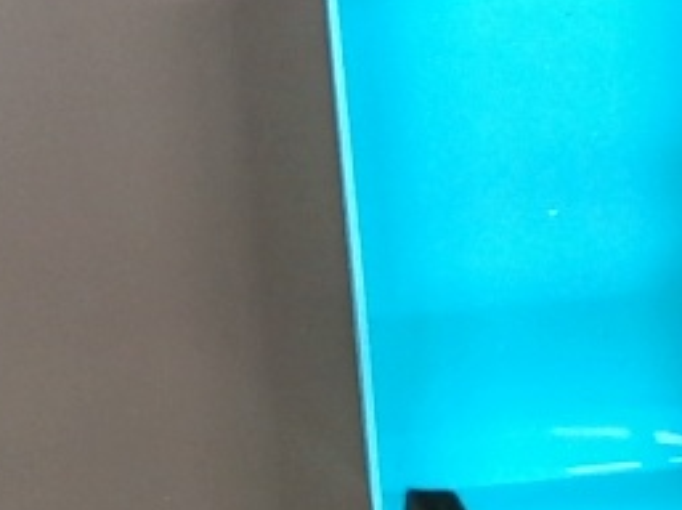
**Question:** Along the viewing direction, how far away is the spot at pixel x=433, y=110 in inches? Return JSON.
**Answer:** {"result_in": 22.5}

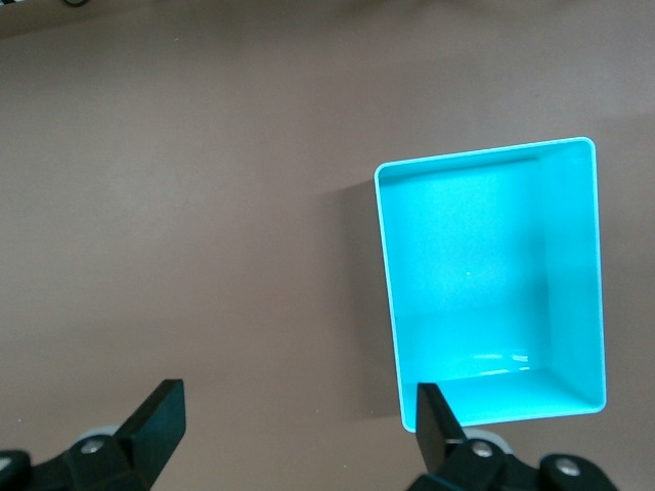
**Question:** Along the viewing direction, how far away is the spot at pixel x=294, y=437 in inches? Return JSON.
**Answer:** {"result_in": 23.2}

